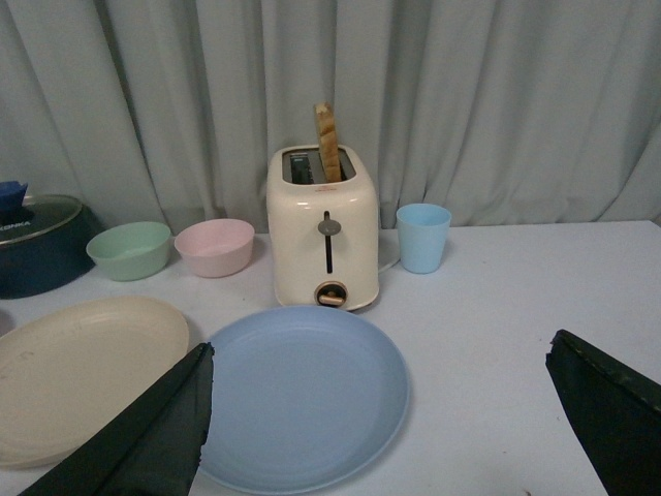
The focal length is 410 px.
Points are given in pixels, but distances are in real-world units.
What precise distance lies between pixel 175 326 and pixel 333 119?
0.305 meters

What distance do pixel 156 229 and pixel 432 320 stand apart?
0.455m

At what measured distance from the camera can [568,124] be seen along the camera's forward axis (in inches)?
24.35

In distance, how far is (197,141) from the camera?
1.972 ft

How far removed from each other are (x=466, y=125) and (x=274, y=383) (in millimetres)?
453

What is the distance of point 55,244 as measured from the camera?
565 millimetres

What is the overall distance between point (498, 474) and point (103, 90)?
649mm

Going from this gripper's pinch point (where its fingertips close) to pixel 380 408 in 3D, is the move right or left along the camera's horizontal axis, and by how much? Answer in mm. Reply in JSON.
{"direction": "right", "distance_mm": 39}

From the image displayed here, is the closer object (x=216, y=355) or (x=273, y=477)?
(x=273, y=477)

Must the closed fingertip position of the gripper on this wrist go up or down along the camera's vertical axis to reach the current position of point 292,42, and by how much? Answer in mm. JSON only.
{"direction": "up", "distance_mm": 301}

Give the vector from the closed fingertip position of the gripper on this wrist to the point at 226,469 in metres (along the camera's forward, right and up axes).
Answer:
(0.234, -0.093, -0.155)

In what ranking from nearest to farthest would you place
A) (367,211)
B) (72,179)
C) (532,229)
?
1. (367,211)
2. (72,179)
3. (532,229)

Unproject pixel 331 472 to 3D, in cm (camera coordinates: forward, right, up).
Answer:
(33.3, 0.0, -17.9)

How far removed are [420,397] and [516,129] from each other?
443 mm

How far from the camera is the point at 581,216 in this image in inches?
28.21

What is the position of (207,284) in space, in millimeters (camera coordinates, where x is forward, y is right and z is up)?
(588, -177, -45)

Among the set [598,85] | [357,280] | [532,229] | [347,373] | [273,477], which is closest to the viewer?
[273,477]

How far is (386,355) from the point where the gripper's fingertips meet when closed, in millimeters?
347

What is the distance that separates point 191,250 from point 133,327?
164mm

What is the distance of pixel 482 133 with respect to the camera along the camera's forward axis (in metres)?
0.625

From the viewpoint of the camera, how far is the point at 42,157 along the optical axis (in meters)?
0.619

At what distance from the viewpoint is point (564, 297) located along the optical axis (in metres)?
0.543

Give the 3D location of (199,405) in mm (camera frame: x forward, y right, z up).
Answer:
(93, -30, -35)

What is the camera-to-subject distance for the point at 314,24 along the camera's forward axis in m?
0.530

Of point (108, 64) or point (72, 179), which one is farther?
point (72, 179)

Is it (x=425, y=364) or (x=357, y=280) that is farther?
(x=357, y=280)

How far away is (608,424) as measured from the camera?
0.078m
